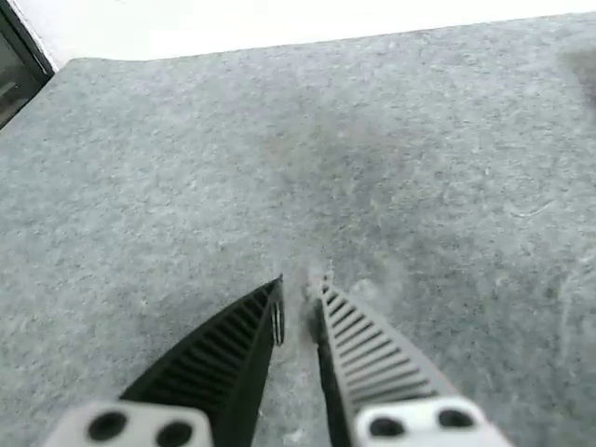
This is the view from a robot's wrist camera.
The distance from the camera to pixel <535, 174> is 266 millimeters.
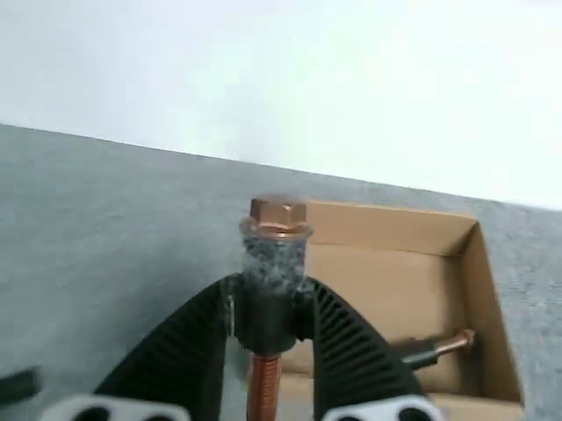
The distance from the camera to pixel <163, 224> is 398 millimeters.
